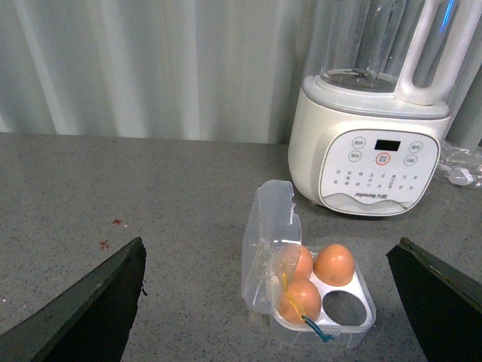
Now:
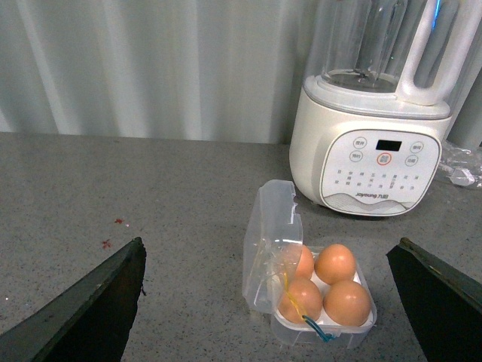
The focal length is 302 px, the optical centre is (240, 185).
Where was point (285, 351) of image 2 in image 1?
[283, 352]
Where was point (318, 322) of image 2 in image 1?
[317, 322]
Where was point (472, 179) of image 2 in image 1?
[471, 179]
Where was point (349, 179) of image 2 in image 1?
[347, 179]
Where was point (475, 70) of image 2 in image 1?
[474, 70]
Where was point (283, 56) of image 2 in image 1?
[282, 56]
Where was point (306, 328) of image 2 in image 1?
[306, 328]
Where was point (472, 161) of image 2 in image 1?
[471, 160]
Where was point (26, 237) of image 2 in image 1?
[24, 238]
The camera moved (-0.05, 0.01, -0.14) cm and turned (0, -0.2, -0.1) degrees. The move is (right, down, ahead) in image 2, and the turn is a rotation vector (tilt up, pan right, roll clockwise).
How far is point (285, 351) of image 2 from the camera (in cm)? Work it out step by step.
In image 1: (283, 352)
Lens distortion: small
With the camera's turn undone = (283, 352) rotated by (0, 0.2, 0.1) degrees = (284, 352)
Shift in x = 284 - 285 = -1 px, too small to triangulate
Estimated depth ≈ 28.6 cm
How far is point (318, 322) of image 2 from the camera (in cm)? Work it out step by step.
In image 1: (317, 322)
Lens distortion: small
With the camera's turn undone = (317, 322) rotated by (0, 0.2, 0.1) degrees = (318, 322)
Shift in x = 318 - 318 = 0 px, too small to triangulate
Estimated depth ≈ 27.7 cm
